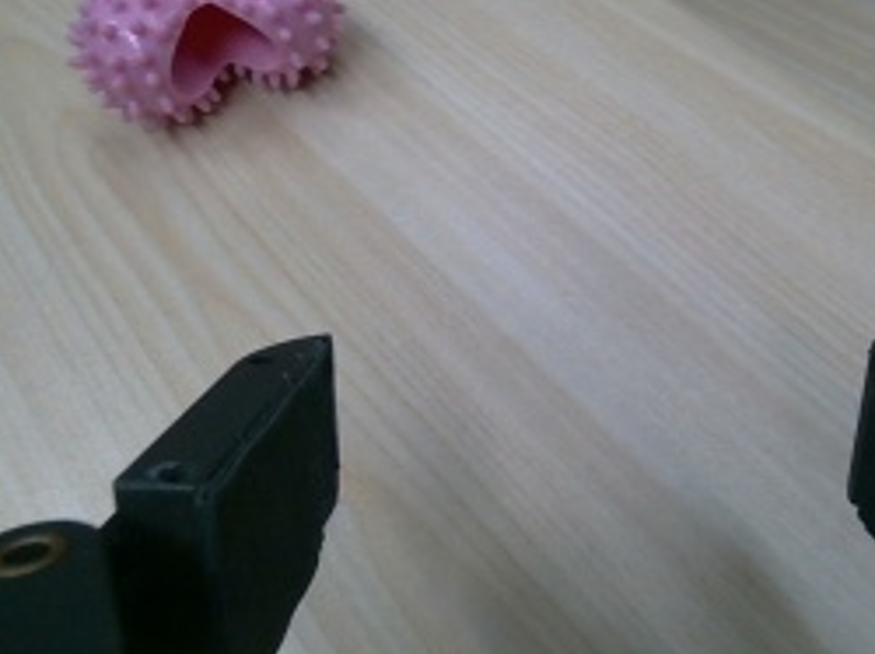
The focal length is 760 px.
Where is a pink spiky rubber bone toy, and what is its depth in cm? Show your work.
Position in the image: (215, 8)
Edge pixels: (82, 15), (337, 15)
Span in pixels = 337 - 82 = 255 px
Actual span ≈ 5.2 cm
Distance = focal length × actual span / span in pixels = 760 × 5.2 / 255 = 15.5 cm
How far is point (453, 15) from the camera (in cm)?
19.0
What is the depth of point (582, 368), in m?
0.14
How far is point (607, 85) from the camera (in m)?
0.18
